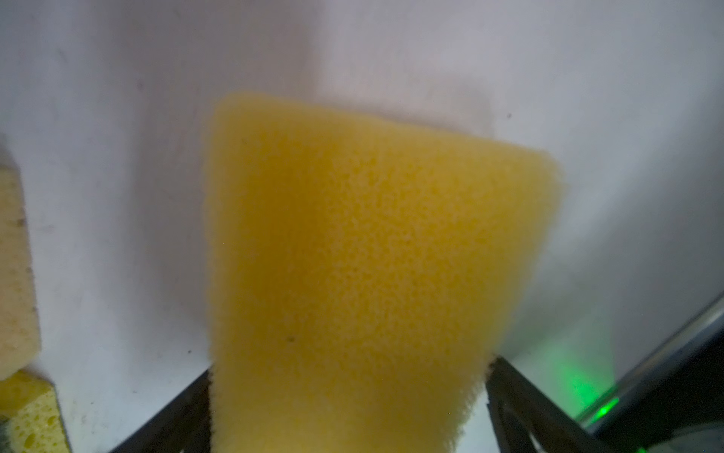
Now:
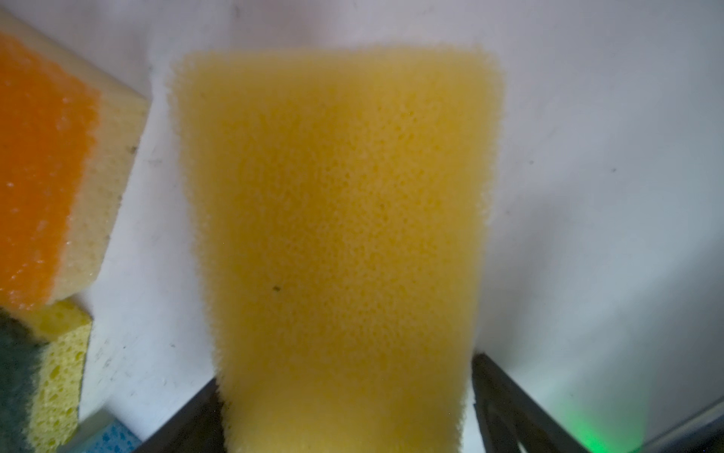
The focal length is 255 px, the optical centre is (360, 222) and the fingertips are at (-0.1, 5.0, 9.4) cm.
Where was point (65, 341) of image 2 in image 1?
[28, 413]
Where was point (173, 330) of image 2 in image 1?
[131, 378]
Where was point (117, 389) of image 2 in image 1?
[101, 440]
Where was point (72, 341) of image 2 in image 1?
[37, 410]
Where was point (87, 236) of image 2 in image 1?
[5, 315]
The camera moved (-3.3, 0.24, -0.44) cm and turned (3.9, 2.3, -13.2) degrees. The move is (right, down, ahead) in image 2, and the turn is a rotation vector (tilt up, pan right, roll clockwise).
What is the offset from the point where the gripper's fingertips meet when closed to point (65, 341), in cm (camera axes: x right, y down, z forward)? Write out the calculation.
In image 1: (28, 413)
Lens distortion: small
Without the rotation = (28, 413) rotated by (-3.9, -2.3, 13.2) degrees = (-60, 361)
Disparity in x = -60 - 65 = -125 px
Pixels from centre = -60 - 360 = -420 px
Depth = (focal length * move right - pixels from centre * move ahead) / disparity = (255 * (-3.3) - (-420) * (-0.44)) / (-125) = (-841.5 - 184.8) / (-125) = -1026.3 / (-125) = 8.2 cm
Right of the camera: about -9.6 cm
Down from the camera: about 3.6 cm
From the fingertips = (right, down, depth) - fingertips = (-9.6, 3.6, 8.2) - (-0.1, 5.0, 9.4) = (-9.5, -1.4, -1.2) cm
Between the fingers? no
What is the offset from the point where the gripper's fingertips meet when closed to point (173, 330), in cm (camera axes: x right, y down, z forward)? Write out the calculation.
In image 1: (131, 378)
Lens distortion: small
Without the rotation = (131, 378) rotated by (-3.9, -2.3, 13.2) degrees = (68, 346)
Disparity in x = 68 - 173 = -105 px
Pixels from centre = 68 - 360 = -292 px
Depth = (focal length * move right - pixels from centre * move ahead) / disparity = (255 * (-3.3) - (-292) * (-0.44)) / (-105) = (-841.5 - 128.48) / (-105) = -969.98 / (-105) = 9.2 cm
Right of the camera: about -6.8 cm
Down from the camera: about 3.7 cm
From the fingertips = (right, down, depth) - fingertips = (-6.8, 3.7, 9.2) - (-0.1, 5.0, 9.4) = (-6.7, -1.3, -0.2) cm
Between the fingers? no
